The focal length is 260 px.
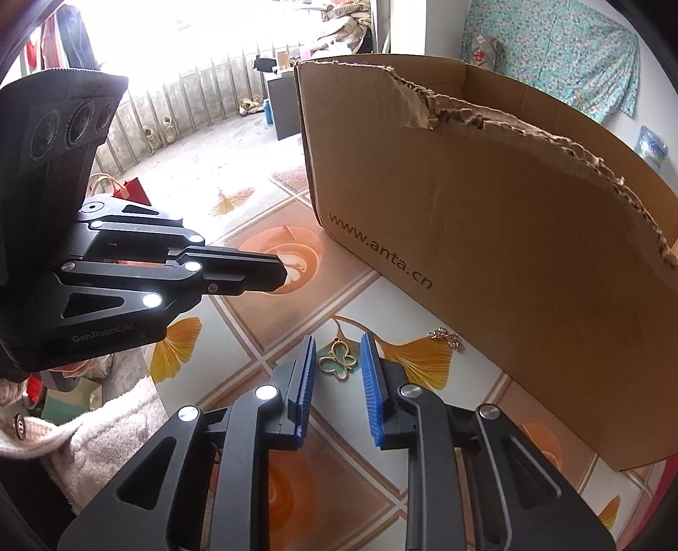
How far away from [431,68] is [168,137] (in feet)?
7.987

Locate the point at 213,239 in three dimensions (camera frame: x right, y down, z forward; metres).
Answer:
(-0.103, -0.035, 0.202)

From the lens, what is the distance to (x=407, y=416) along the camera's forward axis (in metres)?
0.072

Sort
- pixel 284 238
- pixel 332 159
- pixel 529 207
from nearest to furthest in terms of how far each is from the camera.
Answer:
pixel 529 207
pixel 332 159
pixel 284 238

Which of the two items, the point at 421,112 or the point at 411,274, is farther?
the point at 411,274

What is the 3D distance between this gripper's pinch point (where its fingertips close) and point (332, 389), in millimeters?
21

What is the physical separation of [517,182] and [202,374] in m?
0.178

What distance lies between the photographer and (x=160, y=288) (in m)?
0.094

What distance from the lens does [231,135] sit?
1.597m

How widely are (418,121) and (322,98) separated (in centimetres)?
5.4

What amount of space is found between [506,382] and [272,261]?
0.153 m

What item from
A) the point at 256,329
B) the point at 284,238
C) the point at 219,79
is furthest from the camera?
the point at 219,79

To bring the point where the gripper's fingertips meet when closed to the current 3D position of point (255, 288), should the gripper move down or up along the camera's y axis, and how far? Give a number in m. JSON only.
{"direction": "up", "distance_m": 0.032}

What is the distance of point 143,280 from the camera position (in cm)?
8.9

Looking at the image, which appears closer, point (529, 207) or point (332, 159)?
point (529, 207)

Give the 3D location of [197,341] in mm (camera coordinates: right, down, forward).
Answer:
(-89, 39, 148)

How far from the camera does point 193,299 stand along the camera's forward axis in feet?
0.356

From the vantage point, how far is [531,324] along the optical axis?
0.091 meters

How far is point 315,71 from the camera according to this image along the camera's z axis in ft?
0.303

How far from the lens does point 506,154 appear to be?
6.0 cm

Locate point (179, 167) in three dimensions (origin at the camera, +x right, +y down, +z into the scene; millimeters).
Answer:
(-1032, -753, 1394)

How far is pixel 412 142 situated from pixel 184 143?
2320 mm

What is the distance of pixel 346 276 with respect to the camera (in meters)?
0.173

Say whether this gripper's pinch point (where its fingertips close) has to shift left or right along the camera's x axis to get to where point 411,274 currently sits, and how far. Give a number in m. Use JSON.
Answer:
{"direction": "right", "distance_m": 0.042}

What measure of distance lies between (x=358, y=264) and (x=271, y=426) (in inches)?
5.06

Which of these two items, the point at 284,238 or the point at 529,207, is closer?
the point at 529,207

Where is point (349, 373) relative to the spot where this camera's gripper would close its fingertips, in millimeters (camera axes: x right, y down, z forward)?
(6, 13, 6)
